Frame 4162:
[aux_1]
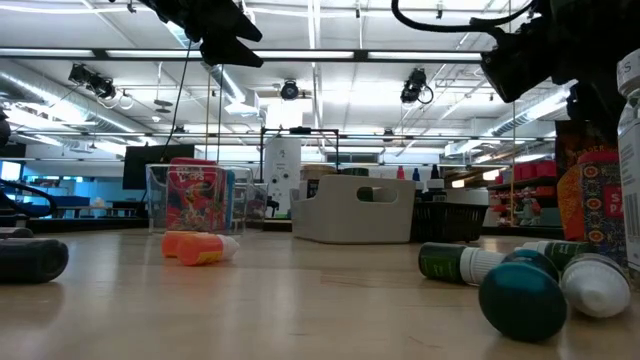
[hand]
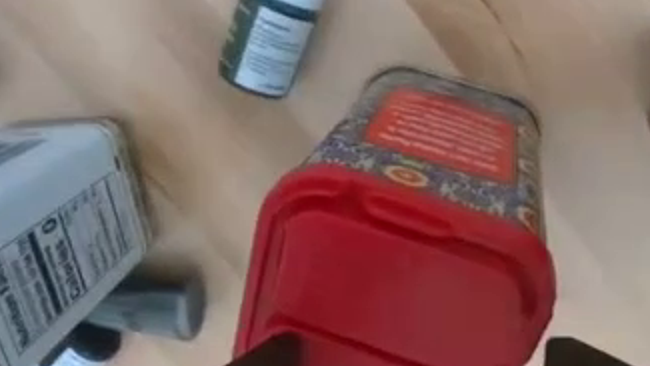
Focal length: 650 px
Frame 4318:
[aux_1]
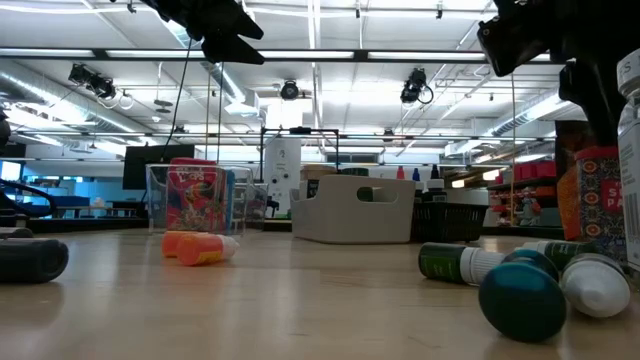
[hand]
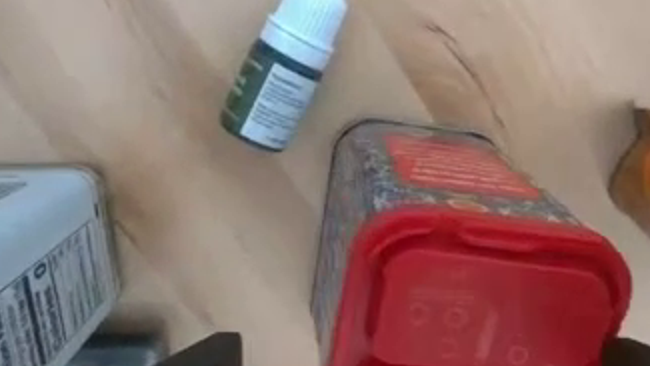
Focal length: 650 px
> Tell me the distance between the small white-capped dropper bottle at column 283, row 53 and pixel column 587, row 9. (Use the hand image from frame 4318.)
About 3.1 inches
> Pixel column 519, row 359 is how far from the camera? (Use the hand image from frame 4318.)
About 4.1 inches
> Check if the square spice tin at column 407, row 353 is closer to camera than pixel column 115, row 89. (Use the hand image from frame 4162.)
Yes
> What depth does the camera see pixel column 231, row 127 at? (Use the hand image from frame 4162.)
About 7.3 inches
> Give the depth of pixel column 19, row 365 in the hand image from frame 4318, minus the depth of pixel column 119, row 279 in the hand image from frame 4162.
-1.9 inches
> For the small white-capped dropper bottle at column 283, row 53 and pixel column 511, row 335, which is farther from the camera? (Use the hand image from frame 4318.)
The small white-capped dropper bottle at column 283, row 53
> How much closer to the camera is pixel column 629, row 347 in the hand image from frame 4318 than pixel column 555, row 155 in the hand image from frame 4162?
2.8 inches
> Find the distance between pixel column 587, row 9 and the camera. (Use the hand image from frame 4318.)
About 6.5 inches
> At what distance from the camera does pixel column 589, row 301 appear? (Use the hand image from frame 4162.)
About 7.1 inches
